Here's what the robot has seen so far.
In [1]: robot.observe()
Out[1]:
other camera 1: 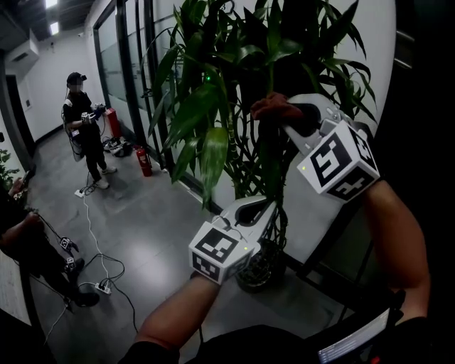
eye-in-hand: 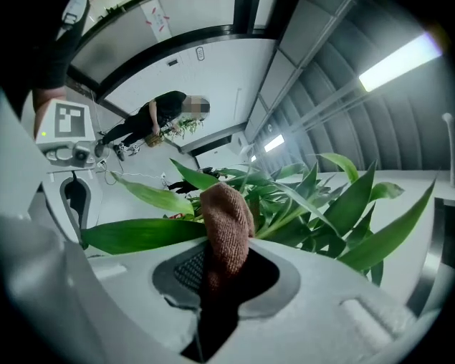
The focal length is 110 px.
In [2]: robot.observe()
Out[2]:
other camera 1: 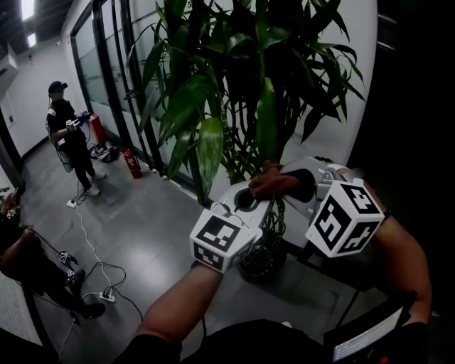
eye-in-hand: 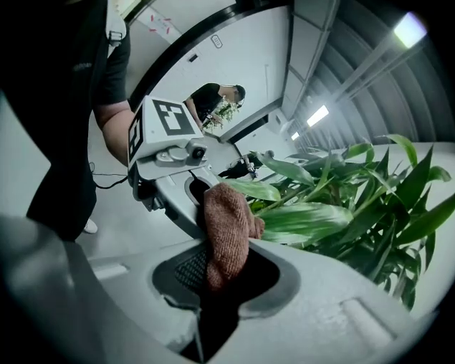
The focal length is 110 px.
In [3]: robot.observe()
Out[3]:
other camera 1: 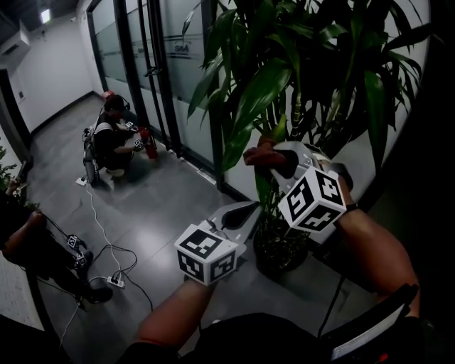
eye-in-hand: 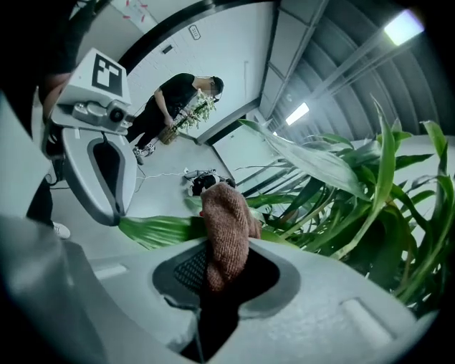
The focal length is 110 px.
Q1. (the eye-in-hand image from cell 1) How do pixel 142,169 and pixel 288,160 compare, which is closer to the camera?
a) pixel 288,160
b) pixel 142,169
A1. b

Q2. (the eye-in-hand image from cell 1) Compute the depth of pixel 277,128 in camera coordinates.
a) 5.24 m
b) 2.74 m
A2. b

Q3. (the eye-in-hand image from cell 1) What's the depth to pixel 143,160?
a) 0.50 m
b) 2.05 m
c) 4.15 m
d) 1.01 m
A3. b

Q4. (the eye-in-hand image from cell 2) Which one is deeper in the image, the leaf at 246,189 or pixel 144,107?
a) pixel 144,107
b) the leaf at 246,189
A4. b

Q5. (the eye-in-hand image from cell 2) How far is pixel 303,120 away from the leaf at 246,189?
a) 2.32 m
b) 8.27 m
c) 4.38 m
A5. c

